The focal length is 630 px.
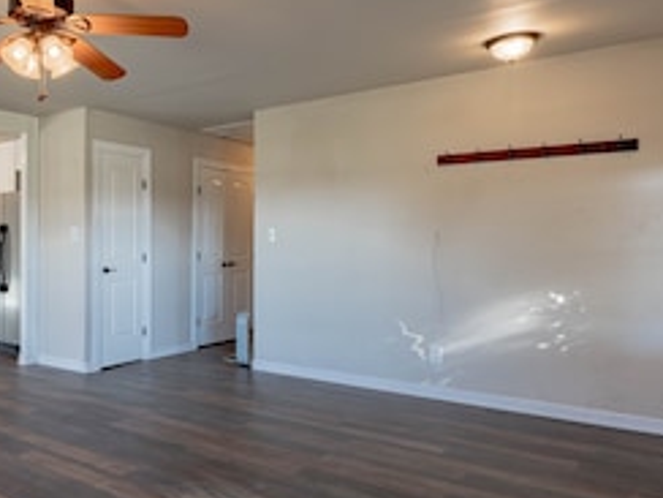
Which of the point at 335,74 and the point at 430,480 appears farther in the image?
the point at 335,74

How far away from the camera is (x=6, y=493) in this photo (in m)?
2.57

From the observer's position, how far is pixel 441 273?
5187 mm

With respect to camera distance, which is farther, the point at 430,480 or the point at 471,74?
the point at 471,74

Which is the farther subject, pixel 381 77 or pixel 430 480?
pixel 381 77

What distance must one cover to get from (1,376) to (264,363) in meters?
2.32

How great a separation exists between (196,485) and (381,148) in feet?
10.6

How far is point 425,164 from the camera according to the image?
5244 mm

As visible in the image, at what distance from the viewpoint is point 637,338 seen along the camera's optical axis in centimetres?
474

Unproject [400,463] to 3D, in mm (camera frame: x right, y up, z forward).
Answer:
(279, -1122, 3628)

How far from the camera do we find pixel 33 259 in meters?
5.46

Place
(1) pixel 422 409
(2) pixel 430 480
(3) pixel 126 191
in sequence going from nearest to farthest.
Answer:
(2) pixel 430 480
(1) pixel 422 409
(3) pixel 126 191

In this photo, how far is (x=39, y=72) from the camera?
2.57 m

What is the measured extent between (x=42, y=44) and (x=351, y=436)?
2838 mm

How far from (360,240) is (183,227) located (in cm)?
205

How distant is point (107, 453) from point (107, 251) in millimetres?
2700

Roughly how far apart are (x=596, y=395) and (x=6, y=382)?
413 centimetres

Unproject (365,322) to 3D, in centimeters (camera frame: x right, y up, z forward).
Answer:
(16, -58, 543)

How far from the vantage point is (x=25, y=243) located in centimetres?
542

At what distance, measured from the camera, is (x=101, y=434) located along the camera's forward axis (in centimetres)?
356

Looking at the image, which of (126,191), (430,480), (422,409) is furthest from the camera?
(126,191)

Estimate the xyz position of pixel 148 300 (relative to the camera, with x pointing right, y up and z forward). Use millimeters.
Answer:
(-1835, -515, 6023)

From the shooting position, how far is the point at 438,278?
5.19 meters
